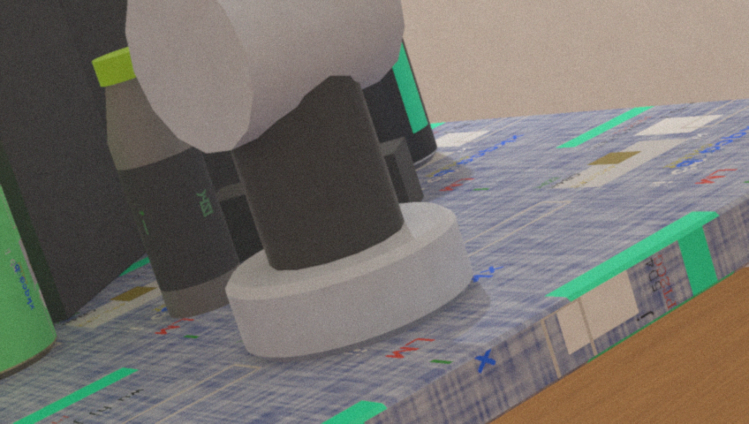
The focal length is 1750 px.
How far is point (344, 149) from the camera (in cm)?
74.6
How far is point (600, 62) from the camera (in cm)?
354.6
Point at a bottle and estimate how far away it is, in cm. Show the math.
Position in the image: (167, 196)
Endpoints: (119, 50), (212, 310)
Size in the image = √((212 − 119)² + (310 − 50)²) = 276 px
Real size ≈ 13.8 cm
Depth = focal length × real size / size in the image = 1750 × 13.8 / 276 = 87.5 cm
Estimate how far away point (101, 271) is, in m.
1.003
